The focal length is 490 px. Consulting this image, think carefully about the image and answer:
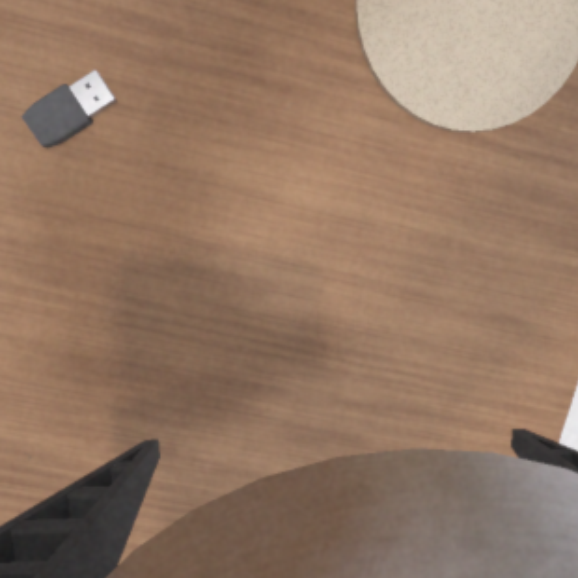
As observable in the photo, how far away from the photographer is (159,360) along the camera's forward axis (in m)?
0.209

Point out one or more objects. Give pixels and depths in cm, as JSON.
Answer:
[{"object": "USB stick", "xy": [68, 110], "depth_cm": 18.7}]

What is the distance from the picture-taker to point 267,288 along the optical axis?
0.680 feet

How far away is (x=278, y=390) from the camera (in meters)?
0.214

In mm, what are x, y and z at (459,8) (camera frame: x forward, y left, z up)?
(193, -66, 108)

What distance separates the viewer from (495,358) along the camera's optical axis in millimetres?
217

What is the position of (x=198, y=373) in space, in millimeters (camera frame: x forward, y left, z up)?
(211, 39, -37)

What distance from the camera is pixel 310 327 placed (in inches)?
8.29

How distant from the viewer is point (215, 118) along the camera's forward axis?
19.7 centimetres

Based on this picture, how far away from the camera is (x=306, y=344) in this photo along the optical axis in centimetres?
21.1

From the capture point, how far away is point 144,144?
0.647 ft

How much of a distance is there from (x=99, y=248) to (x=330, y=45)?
122 millimetres

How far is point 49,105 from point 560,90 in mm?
201
